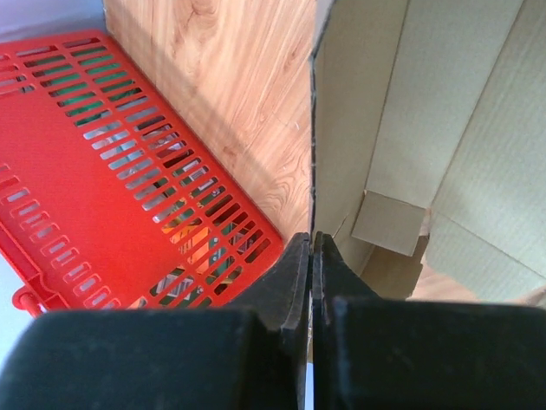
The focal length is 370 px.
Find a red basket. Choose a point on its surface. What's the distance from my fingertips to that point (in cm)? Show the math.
Where the fingertips would meet: pixel (295, 245), depth ≈ 14.9 cm
Red basket: pixel (124, 225), depth ≈ 38.7 cm
Forward = object depth − fingertip depth = 38.7 − 14.9 = 23.8 cm
Right of the fingertips ≈ -18.9 cm
Down from the fingertips ≈ 0.9 cm
Distance = √(forward² + right² + down²) = √(23.8² + (-18.9)² + 0.9²) = 30.4 cm
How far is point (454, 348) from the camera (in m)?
0.032
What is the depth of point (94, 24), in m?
0.480
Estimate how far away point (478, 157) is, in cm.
21.6
